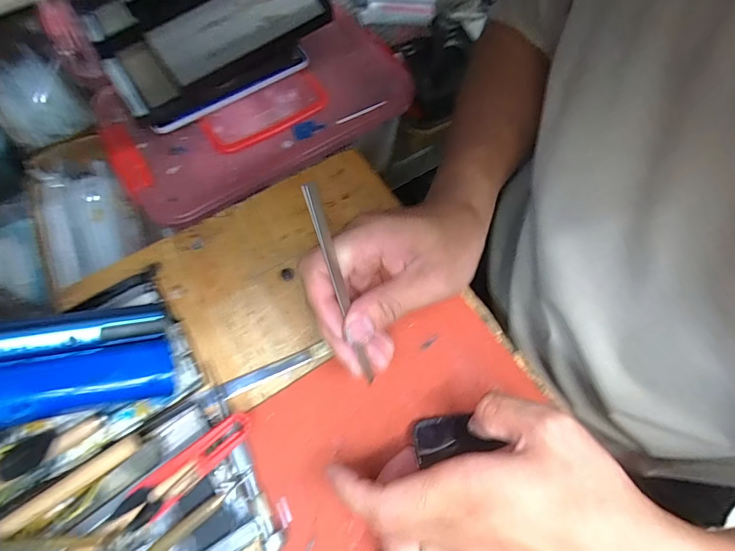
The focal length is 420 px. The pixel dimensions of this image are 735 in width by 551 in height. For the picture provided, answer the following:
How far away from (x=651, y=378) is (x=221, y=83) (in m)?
0.45

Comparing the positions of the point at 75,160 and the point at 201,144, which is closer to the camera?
the point at 201,144

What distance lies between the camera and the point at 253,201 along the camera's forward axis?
36.3 centimetres

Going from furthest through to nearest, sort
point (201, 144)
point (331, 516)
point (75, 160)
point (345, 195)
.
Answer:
point (75, 160) > point (201, 144) > point (345, 195) > point (331, 516)

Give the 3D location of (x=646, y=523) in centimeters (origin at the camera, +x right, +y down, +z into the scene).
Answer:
(12.8, 11.5, 20.3)

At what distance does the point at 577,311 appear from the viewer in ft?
1.10

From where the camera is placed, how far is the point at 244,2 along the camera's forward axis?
0.42 metres

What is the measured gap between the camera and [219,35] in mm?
413

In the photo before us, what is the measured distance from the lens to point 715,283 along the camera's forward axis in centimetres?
26.4

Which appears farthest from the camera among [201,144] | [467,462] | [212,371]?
[201,144]

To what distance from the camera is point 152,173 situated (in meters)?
0.40

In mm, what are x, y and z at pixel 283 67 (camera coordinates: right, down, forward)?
(-92, -222, 448)

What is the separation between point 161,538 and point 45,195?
1.293 ft

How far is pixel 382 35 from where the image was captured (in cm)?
58.3

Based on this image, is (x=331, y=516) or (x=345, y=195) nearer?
(x=331, y=516)

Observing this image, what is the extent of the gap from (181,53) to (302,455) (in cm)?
38.8

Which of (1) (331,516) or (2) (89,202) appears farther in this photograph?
(2) (89,202)

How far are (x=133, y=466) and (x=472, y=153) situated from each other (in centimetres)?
31.3

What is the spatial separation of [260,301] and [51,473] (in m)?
0.18

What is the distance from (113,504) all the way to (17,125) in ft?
1.62

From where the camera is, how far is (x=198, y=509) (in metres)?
0.25

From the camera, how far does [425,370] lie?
0.31m

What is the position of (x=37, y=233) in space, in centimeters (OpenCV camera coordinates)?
(-35.6, -4.5, 43.0)
